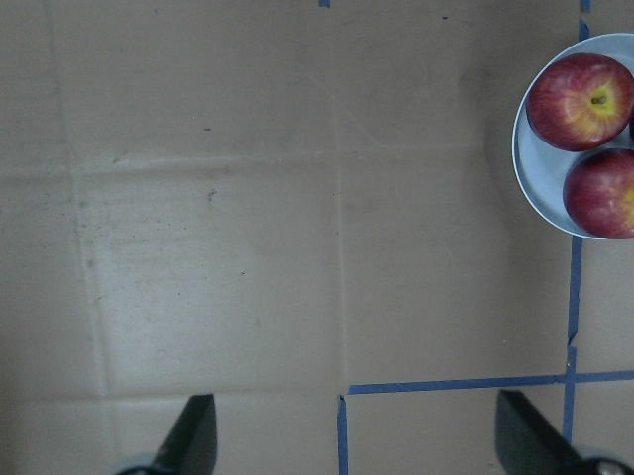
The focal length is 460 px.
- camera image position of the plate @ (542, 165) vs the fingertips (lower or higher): higher
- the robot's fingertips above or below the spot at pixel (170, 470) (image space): above
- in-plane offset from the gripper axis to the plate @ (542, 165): right: 19.6 centimeters, up: 9.8 centimeters
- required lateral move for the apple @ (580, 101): right
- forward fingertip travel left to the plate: 28.7 centimeters
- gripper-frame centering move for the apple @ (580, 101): right: 19.0 centimeters, up: 14.4 centimeters
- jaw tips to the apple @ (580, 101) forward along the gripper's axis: 21.6 centimeters
